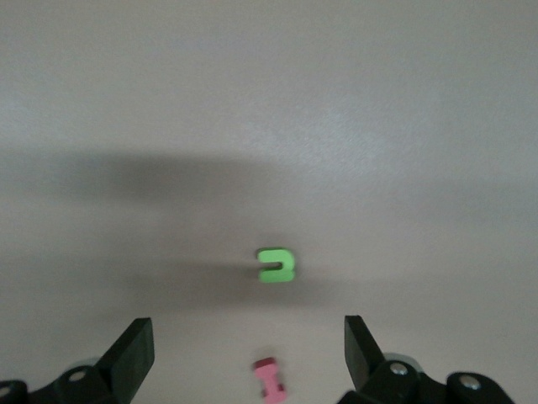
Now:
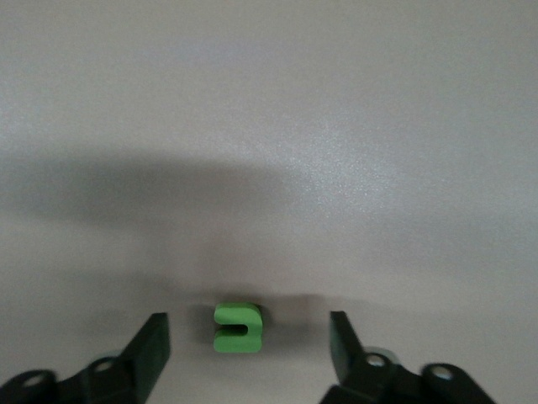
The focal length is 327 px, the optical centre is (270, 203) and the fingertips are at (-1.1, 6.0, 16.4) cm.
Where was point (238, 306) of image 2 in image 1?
[274, 250]
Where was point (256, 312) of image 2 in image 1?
[289, 253]
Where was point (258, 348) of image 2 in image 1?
[292, 277]
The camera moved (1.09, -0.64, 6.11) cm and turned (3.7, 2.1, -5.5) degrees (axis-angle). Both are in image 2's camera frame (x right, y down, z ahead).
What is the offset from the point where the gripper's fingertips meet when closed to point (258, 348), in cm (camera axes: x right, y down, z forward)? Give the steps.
Same point in image 1: (292, 277)
Lens distortion: small
With the camera's turn undone = (292, 277) rotated by (-3.7, -2.1, 5.5) degrees = (272, 301)
Parallax in y = 301 − 348 = -47 px
Pixels from centre = 301 − 203 = 98 px
Depth = (focal length × move down − pixels from centre × move ahead) ÷ parallax = (327 × (-0.64) − 98 × 6.11) ÷ (-47) = (-209.28 − 598.78) ÷ (-47) = -808.06 ÷ (-47) = 17.2 cm
Right of the camera = (x − centre x) × depth ÷ focal length = (258 − 270) × 17.2 ÷ 327 = -0.6 cm
Down from the camera = (y − centre y) × depth ÷ focal length = (348 − 203) × 17.2 ÷ 327 = 7.6 cm
Offset = (right, down, depth) − fingertips = (-0.6, 7.6, 17.2) − (-1.1, 6.0, 16.4) = (0.5, 1.6, 0.8) cm
Between the fingers? maybe
